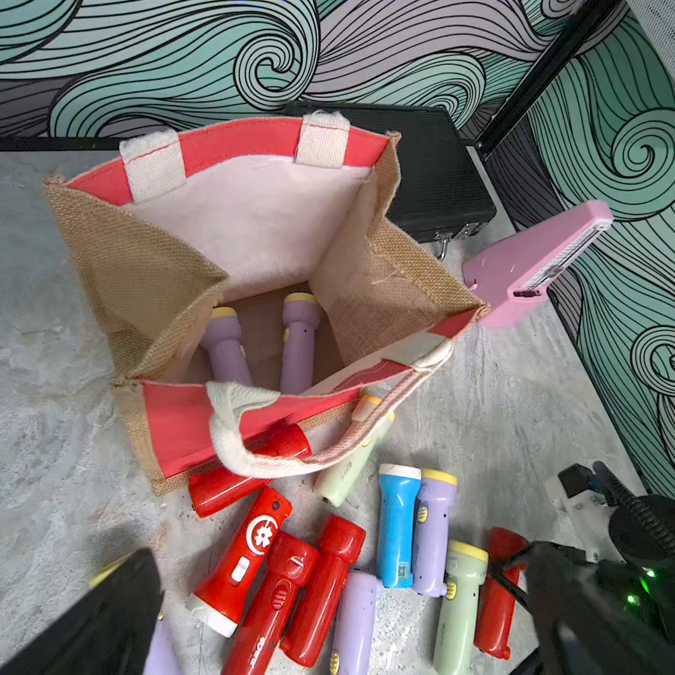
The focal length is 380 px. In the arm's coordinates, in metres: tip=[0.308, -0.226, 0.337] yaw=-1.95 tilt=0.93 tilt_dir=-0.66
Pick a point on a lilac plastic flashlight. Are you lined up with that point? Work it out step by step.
Lilac plastic flashlight: at (354, 626)
Where the gripper would land if it went straight down: (227, 530)
Error right in the image ≈ 0.123 m
Error up in the image ≈ -0.079 m
Image right, in the arm's axes = (cos(yaw), sin(yaw)) = (cos(-1.95), sin(-1.95)) = (-0.370, -0.929)
Image up, in the arm's axes = (-sin(yaw), cos(yaw)) = (0.929, -0.370)
Move = error right · image right + error up · image up = 0.123 · (-0.370, -0.929) + (-0.079) · (0.929, -0.370) = (-0.119, -0.085) m
Target = tip + move = (0.308, -0.226) + (-0.119, -0.085) = (0.189, -0.311) m
Distance to move = √((-0.119)² + (-0.085)²) = 0.146 m
Lined up (within 0.02 m)? 0.146 ≥ 0.02, so no
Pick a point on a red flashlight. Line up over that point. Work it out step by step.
Red flashlight: at (215, 603)
Where the gripper would land if it went straight down: (227, 530)
Error right in the image ≈ -0.007 m
Error up in the image ≈ -0.051 m
Image right, in the arm's axes = (cos(yaw), sin(yaw)) = (cos(-1.95), sin(-1.95)) = (-0.370, -0.929)
Image up, in the arm's axes = (-sin(yaw), cos(yaw)) = (0.929, -0.370)
Move = error right · image right + error up · image up = -0.007 · (-0.370, -0.929) + (-0.051) · (0.929, -0.370) = (-0.045, 0.025) m
Target = tip + move = (0.308, -0.226) + (-0.045, 0.025) = (0.263, -0.201) m
Distance to move = √((-0.045)² + 0.025²) = 0.051 m
Lined up before the move (within 0.02 m)? 0.051 ≥ 0.02, so no
